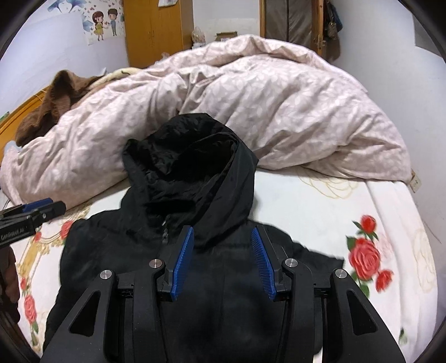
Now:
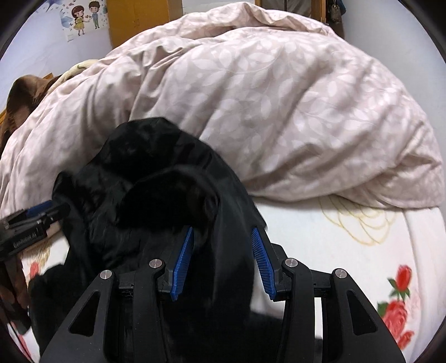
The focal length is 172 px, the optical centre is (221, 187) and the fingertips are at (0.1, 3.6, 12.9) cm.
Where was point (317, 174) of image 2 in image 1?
[290, 148]
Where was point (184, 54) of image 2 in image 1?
[216, 79]
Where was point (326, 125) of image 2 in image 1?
[292, 120]
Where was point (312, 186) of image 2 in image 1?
[288, 156]
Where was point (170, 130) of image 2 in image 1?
[210, 119]
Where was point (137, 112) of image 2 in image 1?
[185, 109]
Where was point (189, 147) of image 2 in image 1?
[219, 129]
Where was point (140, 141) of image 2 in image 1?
[192, 125]
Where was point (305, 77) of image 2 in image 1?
[282, 95]
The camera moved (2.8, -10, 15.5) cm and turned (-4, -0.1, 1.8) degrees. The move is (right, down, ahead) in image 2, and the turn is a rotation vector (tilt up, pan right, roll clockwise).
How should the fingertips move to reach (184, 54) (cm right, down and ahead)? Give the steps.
Same point in image 1: (216, 79)
Lens distortion: too large to triangulate
Depth by eye: about 16.8 cm
Right of the camera: about -4.8 cm
Down from the camera: about -17.0 cm
Offset = (right, down, depth) - fingertips = (-4.8, -17.0, 16.8) - (0.1, 3.6, 12.9) = (-4.9, -20.6, 3.9) cm
Between the fingers? no
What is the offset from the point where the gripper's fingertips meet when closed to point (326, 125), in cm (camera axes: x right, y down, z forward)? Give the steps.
Same point in image 1: (292, 120)
Lens distortion: too large to triangulate
Depth by eye: about 16.4 cm
Right of the camera: about 12.2 cm
Down from the camera: about -7.1 cm
Offset = (right, down, depth) - fingertips = (12.2, -7.1, 16.4) - (0.1, 3.6, 12.9) = (12.1, -10.7, 3.5) cm
Between the fingers? no
